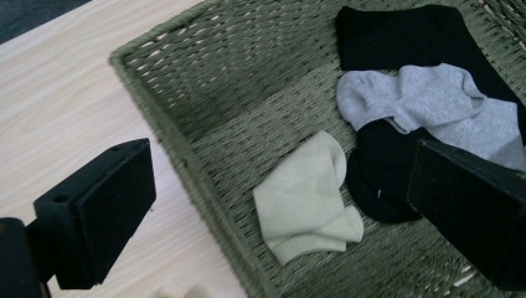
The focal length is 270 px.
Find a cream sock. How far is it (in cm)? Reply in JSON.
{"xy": [307, 199], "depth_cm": 24.9}
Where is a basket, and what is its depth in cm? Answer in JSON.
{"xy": [186, 75], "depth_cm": 23.5}
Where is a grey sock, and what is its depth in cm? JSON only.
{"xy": [428, 103], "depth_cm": 26.2}
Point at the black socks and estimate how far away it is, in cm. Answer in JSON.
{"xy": [397, 37], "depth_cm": 29.9}
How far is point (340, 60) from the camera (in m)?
0.296
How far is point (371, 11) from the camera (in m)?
0.307
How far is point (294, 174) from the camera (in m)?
0.255
